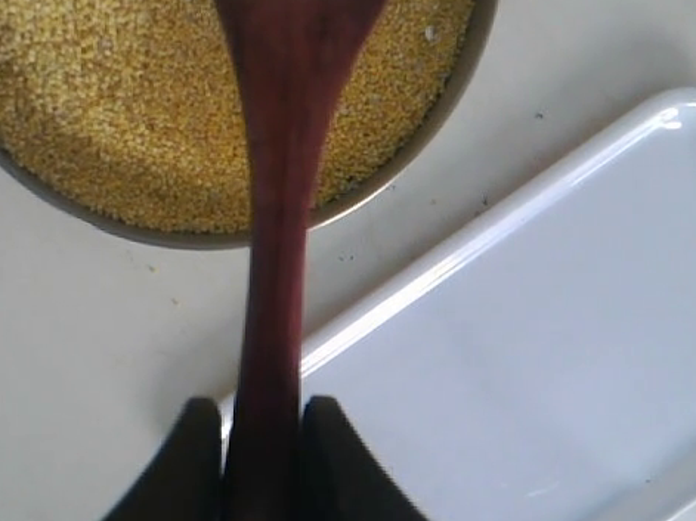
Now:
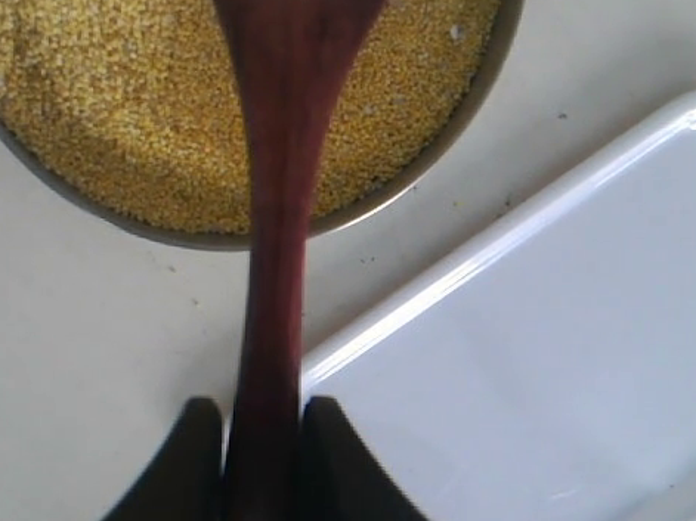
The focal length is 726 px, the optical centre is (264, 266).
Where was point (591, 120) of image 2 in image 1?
[567, 120]
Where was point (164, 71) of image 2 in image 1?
[140, 69]
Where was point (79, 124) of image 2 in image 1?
[52, 122]
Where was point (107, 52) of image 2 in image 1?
[81, 49]
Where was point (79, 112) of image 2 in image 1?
[52, 110]
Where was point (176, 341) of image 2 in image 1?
[153, 340]
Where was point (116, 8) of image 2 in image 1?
[90, 4]
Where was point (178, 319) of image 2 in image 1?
[155, 318]
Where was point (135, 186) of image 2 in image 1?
[109, 184]
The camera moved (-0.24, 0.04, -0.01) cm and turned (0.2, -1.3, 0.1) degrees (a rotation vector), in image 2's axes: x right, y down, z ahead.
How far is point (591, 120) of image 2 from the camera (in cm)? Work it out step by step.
Same point in image 1: (567, 120)
Lens distortion: small
With the camera's turn undone = (567, 120) rotated by (-0.2, 1.3, -0.1) degrees = (586, 121)
Parallax in x = 586 - 591 = -5 px, too small to triangulate
Depth by eye ~ 28.9 cm
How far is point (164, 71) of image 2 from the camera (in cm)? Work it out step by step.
Same point in image 1: (140, 69)
Lens distortion: small
With the camera's turn undone = (140, 69) rotated by (-0.2, 1.3, -0.1) degrees = (157, 73)
Parallax in x = 157 - 164 = -7 px, too small to triangulate
Depth by eye ~ 19.8 cm
